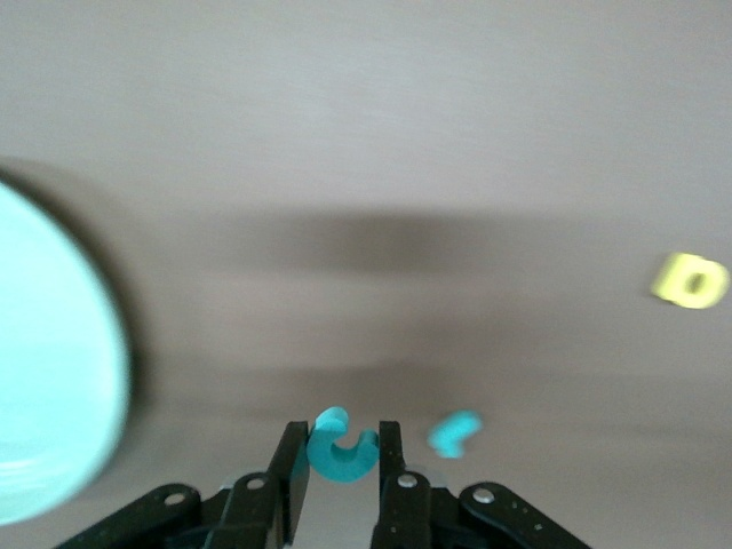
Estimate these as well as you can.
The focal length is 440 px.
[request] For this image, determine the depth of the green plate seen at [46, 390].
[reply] roughly 23.8 centimeters
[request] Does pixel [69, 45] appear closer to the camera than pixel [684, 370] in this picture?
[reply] yes
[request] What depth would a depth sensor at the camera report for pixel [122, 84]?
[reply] roughly 20.3 centimeters
